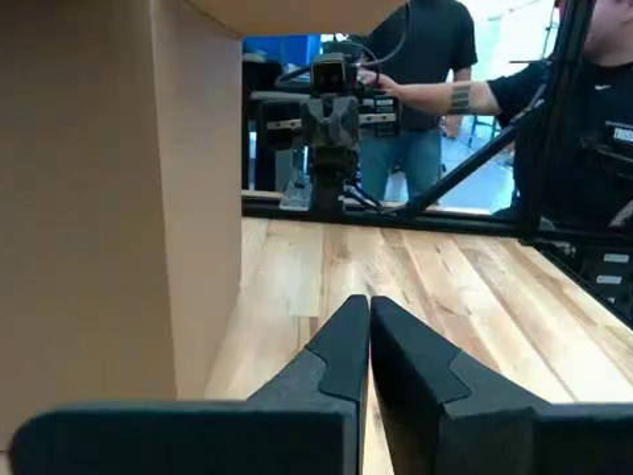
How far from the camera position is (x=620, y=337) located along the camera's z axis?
0.453 metres

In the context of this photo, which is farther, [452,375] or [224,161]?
[224,161]

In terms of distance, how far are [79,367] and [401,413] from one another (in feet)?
0.776

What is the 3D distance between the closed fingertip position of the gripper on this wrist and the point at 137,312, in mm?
174

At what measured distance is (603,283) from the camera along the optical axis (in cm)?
75.3

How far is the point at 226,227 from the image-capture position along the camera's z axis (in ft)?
1.273

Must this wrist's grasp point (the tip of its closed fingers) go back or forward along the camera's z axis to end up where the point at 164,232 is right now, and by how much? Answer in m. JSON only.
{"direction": "forward", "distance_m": 0.114}

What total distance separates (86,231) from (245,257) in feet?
1.261

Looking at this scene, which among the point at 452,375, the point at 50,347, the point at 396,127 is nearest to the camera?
the point at 452,375

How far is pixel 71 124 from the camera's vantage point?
201 millimetres

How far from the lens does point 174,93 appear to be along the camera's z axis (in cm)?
22.3

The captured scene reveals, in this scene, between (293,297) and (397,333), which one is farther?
(293,297)

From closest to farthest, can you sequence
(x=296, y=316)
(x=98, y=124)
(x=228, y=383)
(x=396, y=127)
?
(x=98, y=124)
(x=228, y=383)
(x=296, y=316)
(x=396, y=127)

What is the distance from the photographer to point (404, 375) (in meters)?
0.073

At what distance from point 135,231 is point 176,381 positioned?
97mm

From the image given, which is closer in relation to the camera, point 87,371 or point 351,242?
point 87,371

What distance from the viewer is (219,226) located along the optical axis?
354 millimetres

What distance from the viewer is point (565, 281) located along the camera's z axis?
0.602m

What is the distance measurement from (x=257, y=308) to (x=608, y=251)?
64.3 cm

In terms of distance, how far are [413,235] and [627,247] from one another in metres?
0.382

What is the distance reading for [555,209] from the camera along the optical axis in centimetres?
78.0

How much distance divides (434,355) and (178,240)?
0.203m

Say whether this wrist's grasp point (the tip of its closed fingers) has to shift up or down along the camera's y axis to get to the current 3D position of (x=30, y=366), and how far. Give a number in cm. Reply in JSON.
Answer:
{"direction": "down", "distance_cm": 5.4}

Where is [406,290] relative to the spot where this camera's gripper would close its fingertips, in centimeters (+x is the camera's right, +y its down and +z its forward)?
(10.0, 4.8, 42.8)

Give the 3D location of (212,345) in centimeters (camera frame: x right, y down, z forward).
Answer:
(-8.6, 9.0, 36.0)

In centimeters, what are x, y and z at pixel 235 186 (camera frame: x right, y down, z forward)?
(-7.8, -4.9, 42.1)

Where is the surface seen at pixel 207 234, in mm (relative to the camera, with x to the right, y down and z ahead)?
(-80, -2, 318)
